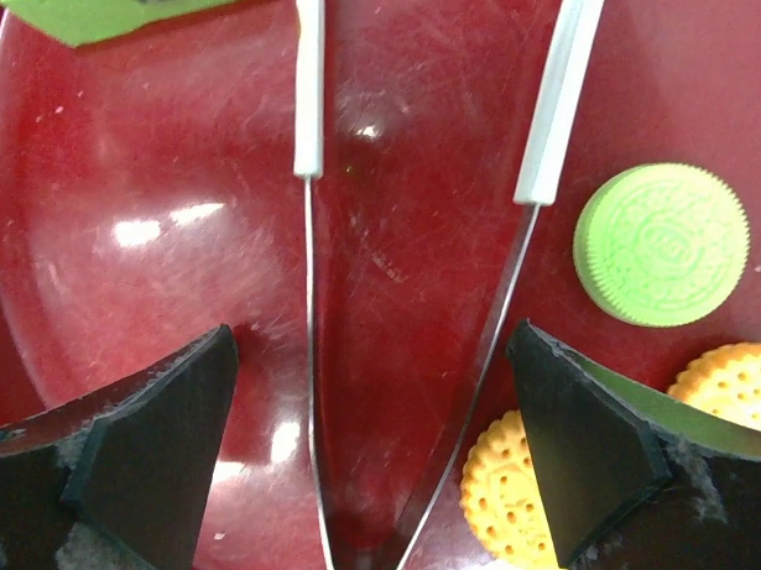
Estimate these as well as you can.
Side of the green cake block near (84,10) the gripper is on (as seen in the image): right
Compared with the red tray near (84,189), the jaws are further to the right in the image.
